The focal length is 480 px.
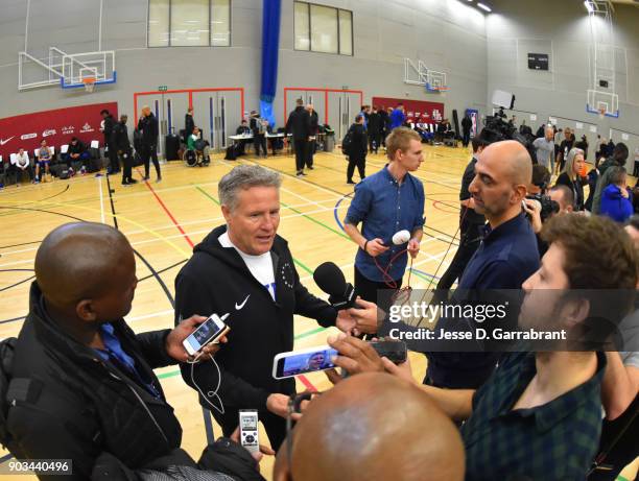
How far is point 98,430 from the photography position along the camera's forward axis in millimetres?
1613

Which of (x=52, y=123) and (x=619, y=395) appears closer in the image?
(x=619, y=395)

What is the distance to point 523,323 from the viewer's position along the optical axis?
67.7 inches

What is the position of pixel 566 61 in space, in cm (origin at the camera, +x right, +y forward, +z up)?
(1362, 2648, 991)

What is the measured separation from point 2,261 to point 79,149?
359 inches

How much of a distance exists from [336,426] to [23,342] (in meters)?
1.31

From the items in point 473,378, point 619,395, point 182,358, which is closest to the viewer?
point 619,395

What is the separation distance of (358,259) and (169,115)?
648 inches

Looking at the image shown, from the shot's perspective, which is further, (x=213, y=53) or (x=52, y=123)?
(x=213, y=53)

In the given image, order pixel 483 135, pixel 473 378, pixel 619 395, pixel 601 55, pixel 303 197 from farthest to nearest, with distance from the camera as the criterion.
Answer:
pixel 601 55 > pixel 303 197 > pixel 483 135 > pixel 473 378 > pixel 619 395

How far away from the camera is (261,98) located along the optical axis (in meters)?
20.4

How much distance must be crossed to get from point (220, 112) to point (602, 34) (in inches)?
769

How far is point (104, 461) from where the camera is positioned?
1.58m

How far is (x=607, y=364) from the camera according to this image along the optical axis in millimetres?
1578

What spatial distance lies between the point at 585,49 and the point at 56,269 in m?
29.9

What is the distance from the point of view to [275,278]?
8.36ft

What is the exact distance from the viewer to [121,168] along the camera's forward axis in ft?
54.9

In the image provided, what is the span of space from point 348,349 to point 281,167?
15.6 metres

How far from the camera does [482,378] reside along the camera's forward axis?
262 cm

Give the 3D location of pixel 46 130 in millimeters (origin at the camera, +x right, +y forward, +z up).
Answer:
(-9023, 15867, 3623)

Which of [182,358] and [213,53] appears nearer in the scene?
[182,358]

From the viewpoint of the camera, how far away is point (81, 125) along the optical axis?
1662cm

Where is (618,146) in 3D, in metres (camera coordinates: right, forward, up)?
(4.79, 7.70, 1.51)
